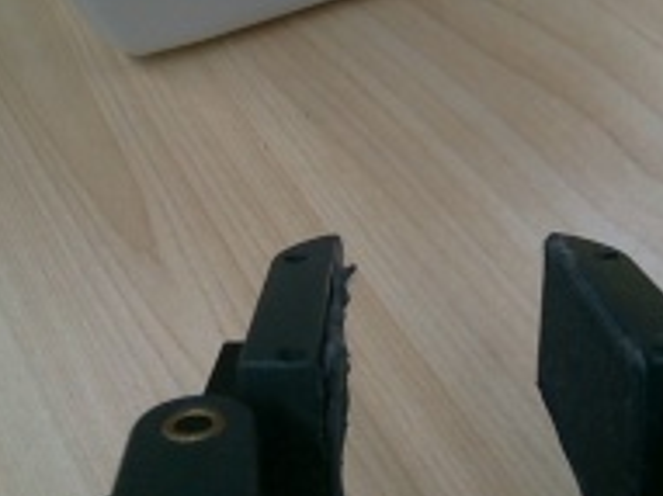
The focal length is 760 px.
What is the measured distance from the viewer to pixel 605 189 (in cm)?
17.3

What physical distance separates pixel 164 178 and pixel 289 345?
13.0 centimetres

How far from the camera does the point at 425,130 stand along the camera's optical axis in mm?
190

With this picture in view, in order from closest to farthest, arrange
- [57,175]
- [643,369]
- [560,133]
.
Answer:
1. [643,369]
2. [560,133]
3. [57,175]

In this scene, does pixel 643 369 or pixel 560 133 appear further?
pixel 560 133

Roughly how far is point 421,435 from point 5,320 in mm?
105

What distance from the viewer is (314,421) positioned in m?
0.075

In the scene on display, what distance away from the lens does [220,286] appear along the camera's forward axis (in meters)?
0.182

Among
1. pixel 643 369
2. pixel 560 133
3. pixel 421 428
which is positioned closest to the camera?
pixel 643 369

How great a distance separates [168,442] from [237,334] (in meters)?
0.107

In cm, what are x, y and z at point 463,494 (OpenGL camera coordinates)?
(2.7, -5.0, -15.1)

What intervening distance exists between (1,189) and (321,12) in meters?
0.099

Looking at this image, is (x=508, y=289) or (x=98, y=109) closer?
(x=508, y=289)

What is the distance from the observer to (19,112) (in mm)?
217

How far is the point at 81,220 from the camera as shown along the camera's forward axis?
197 mm

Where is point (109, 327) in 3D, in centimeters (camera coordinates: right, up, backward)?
(-5.2, -1.9, -18.2)

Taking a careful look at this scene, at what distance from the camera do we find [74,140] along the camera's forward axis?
0.685ft

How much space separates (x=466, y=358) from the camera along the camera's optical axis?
163 mm

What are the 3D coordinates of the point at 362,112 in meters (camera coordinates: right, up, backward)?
(0.008, 0.035, -0.195)

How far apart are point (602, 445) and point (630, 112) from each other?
12.4 cm

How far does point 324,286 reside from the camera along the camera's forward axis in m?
0.091

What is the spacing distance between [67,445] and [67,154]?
79 mm

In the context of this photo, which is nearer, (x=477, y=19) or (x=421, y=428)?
(x=421, y=428)
